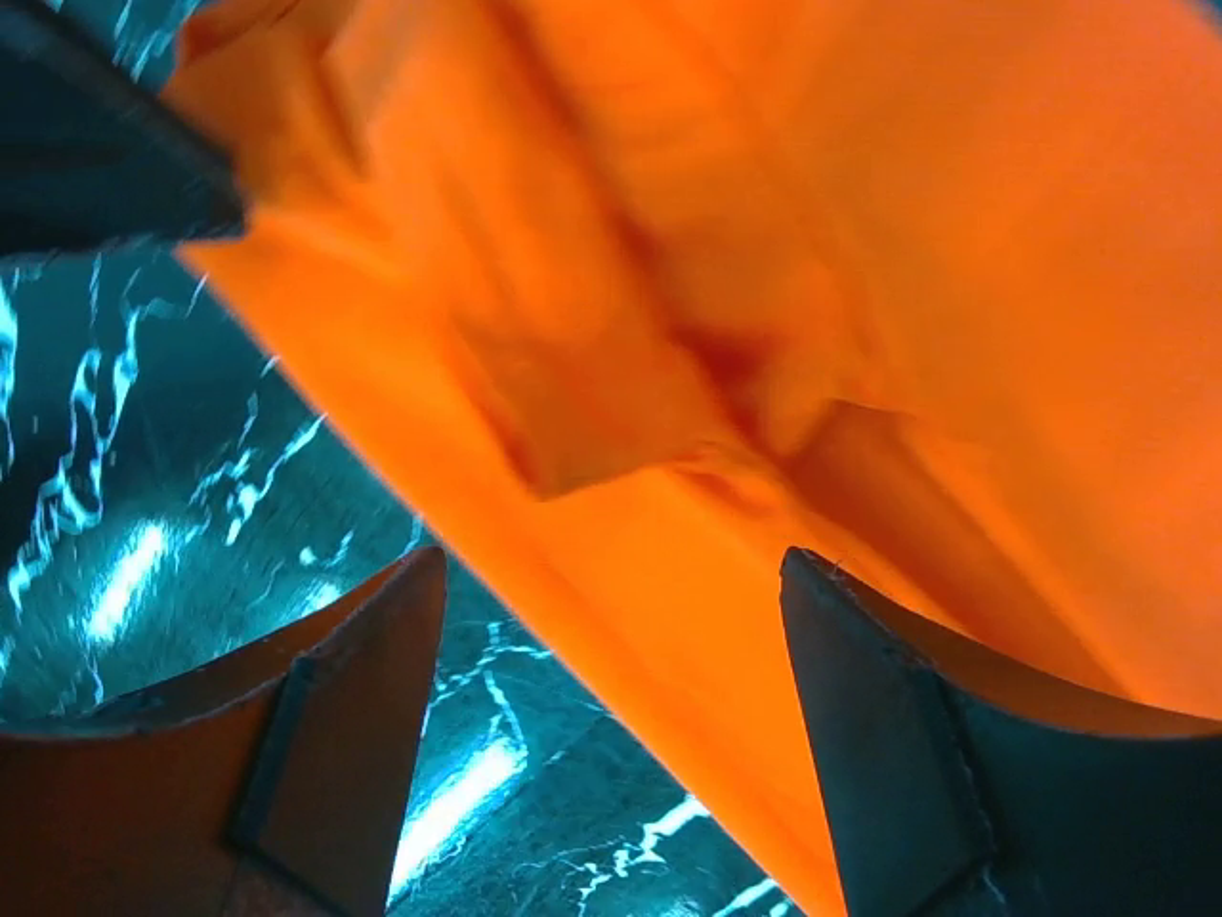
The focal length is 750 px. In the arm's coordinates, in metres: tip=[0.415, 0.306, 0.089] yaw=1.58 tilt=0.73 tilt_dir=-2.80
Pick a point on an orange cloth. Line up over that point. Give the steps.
Orange cloth: pixel (673, 291)
Where the gripper would land: (680, 491)
Offset right in the picture ≈ 0.001 m
Offset up in the picture ≈ 0.056 m
Picture right, in the arm's axes = (cos(yaw), sin(yaw)) = (cos(1.58), sin(1.58)) = (-0.009, 1.000)
Picture up, in the arm's axes = (-sin(yaw), cos(yaw)) = (-1.000, -0.009)
Move = offset right × picture right + offset up × picture up = 0.001 × (-0.009, 1.000) + 0.056 × (-1.000, -0.009) = (-0.056, 0.000) m
New position = tip + move = (0.415, 0.306) + (-0.056, 0.000) = (0.359, 0.306) m
Length of the move = √((-0.056)² + 0.000²) = 0.056 m
Already lined up (within 0.02 m)? 0.056 ≥ 0.02, so no
